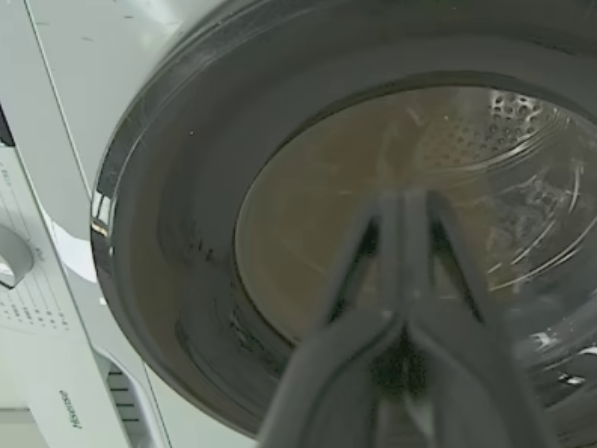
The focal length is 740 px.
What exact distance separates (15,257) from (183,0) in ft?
0.841

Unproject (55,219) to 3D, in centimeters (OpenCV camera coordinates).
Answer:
(-17.3, -0.4, 55.9)

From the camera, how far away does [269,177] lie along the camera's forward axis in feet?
1.722

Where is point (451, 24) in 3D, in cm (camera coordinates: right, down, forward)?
(8.0, -10.5, 38.1)

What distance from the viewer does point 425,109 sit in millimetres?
507

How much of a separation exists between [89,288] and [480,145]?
0.317 meters

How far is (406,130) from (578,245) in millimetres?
175

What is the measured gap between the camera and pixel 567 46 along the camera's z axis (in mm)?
385

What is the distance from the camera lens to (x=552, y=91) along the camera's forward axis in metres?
0.423

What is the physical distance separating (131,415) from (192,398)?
11.3 cm

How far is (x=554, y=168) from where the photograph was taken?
0.536 metres

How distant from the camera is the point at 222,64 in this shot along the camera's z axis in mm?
398

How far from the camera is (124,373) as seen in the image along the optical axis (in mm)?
662

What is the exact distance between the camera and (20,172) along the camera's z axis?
0.535 m

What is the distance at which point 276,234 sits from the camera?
572 mm

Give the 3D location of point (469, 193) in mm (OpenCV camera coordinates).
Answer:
(131, -23, 566)
